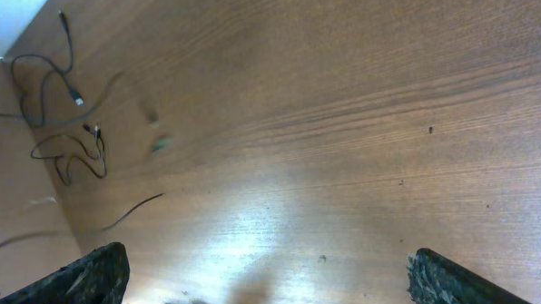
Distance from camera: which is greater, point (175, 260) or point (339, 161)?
Point (175, 260)
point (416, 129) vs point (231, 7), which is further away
Point (231, 7)
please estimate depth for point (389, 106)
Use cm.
~32.4 centimeters
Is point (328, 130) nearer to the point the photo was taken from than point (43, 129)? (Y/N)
Y
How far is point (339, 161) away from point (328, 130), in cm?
~4.2 centimeters
